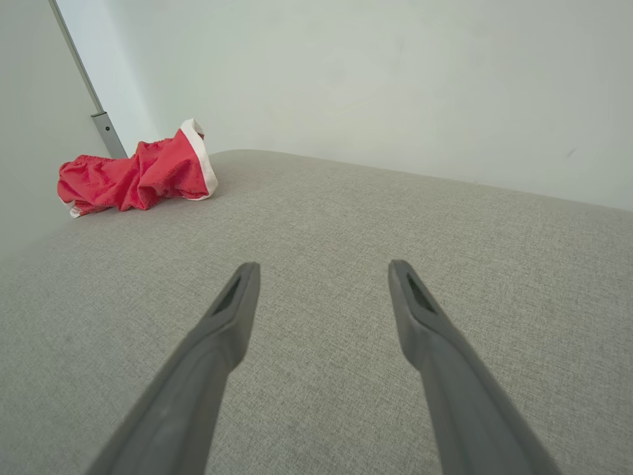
- How far away does the garment sit from the point where this was shot? Not visible? Then just say "null".
- 43.5 cm.
- Is it the spot at pixel <286, 393> or the spot at pixel <328, 86> that's closer to the camera?
- The spot at pixel <286, 393>.
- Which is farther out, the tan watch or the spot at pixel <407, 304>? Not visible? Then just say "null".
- null
